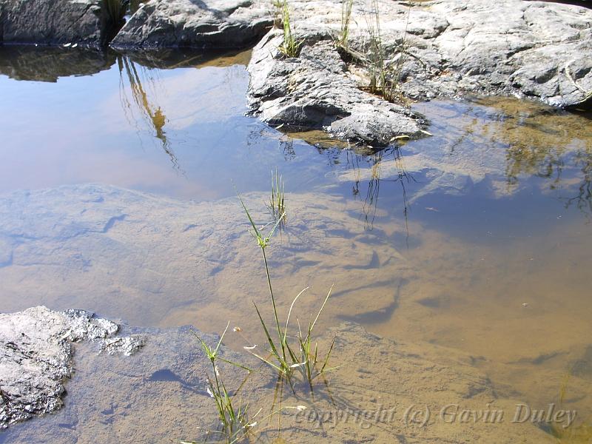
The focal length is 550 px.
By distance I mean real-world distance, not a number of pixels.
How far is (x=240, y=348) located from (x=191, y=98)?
124 inches

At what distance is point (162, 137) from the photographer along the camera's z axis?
4.26 m

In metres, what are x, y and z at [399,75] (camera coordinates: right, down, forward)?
(0.89, -1.26, 4.74)

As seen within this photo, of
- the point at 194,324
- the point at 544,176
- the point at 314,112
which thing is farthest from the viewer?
the point at 314,112

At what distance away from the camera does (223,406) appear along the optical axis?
2.00 m

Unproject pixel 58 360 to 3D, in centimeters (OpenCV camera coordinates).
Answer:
(-95, 56, 222)

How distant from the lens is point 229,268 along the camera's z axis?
279 centimetres

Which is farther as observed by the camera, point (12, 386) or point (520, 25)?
point (520, 25)

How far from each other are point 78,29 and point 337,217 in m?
4.86

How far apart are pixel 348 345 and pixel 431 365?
1.13 ft

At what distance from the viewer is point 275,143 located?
4074 millimetres

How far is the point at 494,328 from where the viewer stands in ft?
7.72

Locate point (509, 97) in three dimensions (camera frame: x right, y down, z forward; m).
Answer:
(1.73, -1.01, 4.48)

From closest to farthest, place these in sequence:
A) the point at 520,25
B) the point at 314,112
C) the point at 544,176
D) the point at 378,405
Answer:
1. the point at 378,405
2. the point at 544,176
3. the point at 314,112
4. the point at 520,25

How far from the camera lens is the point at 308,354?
214 centimetres

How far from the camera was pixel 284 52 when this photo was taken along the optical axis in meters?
4.91

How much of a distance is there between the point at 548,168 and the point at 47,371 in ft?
9.97

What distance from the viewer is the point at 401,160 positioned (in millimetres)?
3686

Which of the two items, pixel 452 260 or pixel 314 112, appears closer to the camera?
pixel 452 260

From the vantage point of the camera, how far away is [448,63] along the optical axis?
15.9ft

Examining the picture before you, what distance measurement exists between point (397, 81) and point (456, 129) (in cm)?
76

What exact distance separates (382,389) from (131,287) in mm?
1338

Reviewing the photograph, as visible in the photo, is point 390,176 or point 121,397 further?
point 390,176
